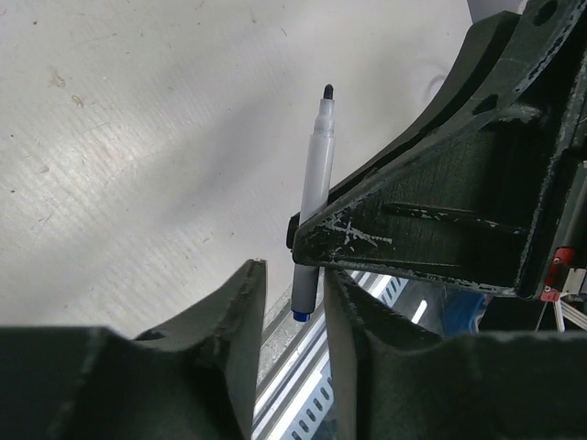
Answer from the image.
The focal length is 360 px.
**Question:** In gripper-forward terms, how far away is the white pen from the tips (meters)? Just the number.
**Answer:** 0.017

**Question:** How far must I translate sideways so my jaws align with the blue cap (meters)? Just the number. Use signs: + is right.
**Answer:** 0.003

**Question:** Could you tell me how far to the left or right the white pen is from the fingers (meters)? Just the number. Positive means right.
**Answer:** 0.009

